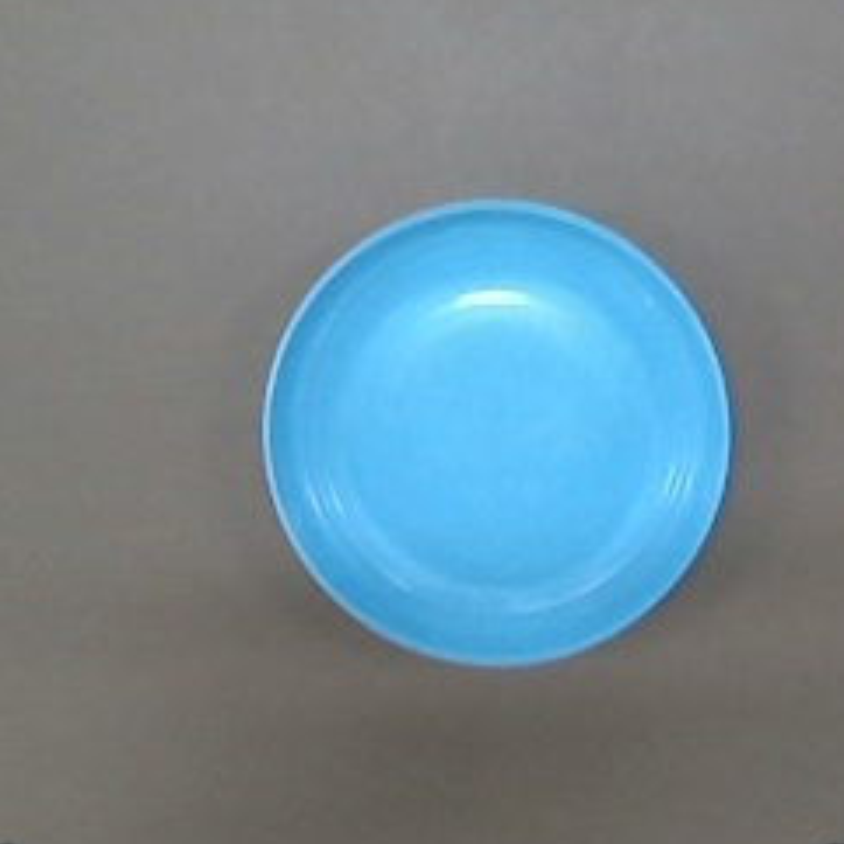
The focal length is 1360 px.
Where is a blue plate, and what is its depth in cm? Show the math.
Pixel: (495, 425)
Edge pixels: (264, 434), (730, 434)
Apparent size = 730 - 264 = 466 px
Physical size ≈ 19.8 cm
Distance = focal length * physical size / apparent size = 1360 * 19.8 / 466 = 57.8 cm
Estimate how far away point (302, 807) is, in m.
0.616
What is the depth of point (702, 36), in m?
0.586
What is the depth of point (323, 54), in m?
0.590
